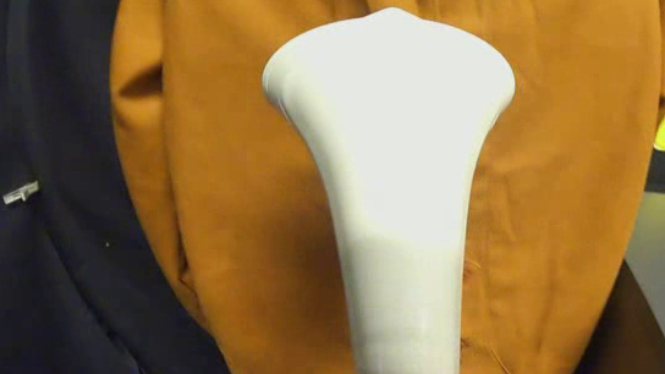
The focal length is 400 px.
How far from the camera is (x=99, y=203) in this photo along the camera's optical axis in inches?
31.80

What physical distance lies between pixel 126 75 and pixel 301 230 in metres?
0.19

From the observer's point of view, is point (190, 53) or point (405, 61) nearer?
point (405, 61)

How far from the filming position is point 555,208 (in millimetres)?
242

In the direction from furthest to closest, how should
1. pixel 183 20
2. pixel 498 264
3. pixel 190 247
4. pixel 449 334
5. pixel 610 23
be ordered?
pixel 190 247 → pixel 498 264 → pixel 183 20 → pixel 610 23 → pixel 449 334

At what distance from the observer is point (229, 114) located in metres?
0.25

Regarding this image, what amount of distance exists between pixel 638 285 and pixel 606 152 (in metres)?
0.12

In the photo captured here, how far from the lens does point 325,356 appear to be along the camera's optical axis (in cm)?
31.4

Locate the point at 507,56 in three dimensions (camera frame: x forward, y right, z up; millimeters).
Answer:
(214, 101, 93)

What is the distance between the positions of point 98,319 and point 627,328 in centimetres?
117.7

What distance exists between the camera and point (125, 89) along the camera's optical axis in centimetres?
26.8

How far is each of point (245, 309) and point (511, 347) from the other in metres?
0.22

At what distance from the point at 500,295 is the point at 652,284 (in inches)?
4.69

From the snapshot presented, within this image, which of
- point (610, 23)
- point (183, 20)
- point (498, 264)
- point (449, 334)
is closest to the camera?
point (449, 334)

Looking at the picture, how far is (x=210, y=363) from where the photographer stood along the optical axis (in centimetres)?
115.3

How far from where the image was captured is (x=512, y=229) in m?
0.25

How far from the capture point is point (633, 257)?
24.7cm

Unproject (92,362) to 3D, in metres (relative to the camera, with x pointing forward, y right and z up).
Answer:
(0.922, -0.752, -0.555)

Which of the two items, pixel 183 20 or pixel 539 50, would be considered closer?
pixel 539 50

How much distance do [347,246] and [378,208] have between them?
0.01 m

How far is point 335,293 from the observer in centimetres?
28.7

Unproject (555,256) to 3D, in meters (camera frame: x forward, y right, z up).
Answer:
(0.251, 0.159, -0.056)
